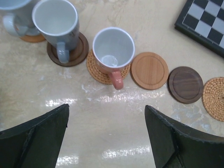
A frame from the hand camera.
To be in line with the pink-handled cup near column 113, row 49, the fingertips should slide 0.7 cm to the right.
Counting only the direction the gripper points, the pink-handled cup near column 113, row 49 is ahead of the jaw tips by 15.2 cm.
